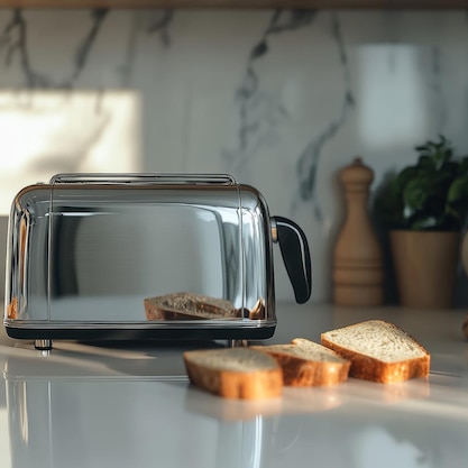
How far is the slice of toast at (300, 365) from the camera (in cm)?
88.6
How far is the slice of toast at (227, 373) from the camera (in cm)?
83.2
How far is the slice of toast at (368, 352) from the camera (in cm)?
95.8
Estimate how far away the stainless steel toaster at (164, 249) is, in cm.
103.4
